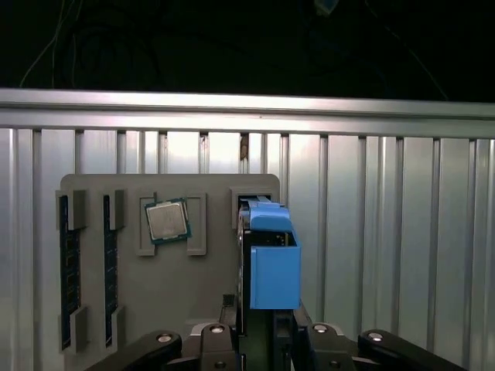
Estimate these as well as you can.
Question: Hey, how wide's the processor chip, in mm? A rough figure will do. Spell it out.
Answer: thirty-six millimetres

Question: From where this photo was taken, how far away is the processor chip, in mm? A rough figure will do. Spell it out.
Answer: two hundred seventy-seven millimetres

